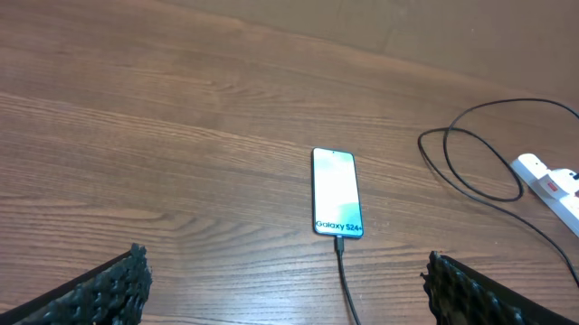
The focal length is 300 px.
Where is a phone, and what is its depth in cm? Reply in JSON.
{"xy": [336, 197], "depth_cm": 45.8}
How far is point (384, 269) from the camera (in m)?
0.413
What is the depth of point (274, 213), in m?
0.425
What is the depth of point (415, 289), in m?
0.407
